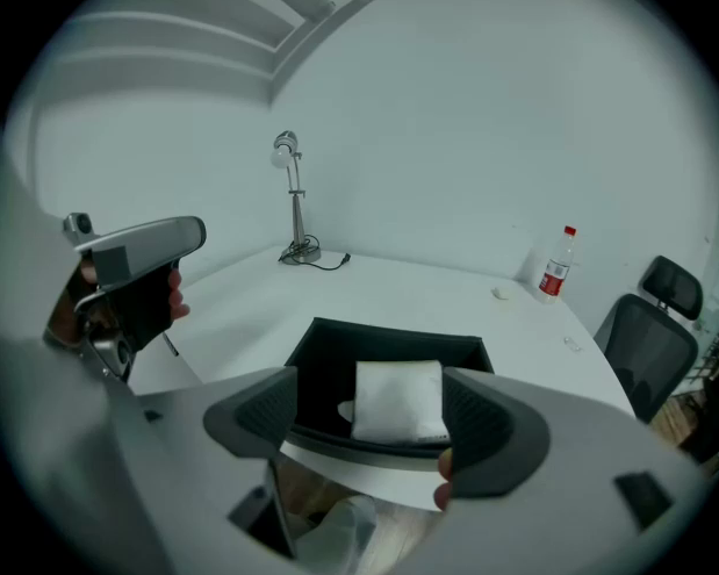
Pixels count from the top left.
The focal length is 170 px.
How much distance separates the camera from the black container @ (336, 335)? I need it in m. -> 0.211 metres
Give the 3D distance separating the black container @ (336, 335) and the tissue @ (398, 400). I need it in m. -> 0.103 metres
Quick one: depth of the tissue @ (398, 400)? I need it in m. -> 0.152 metres
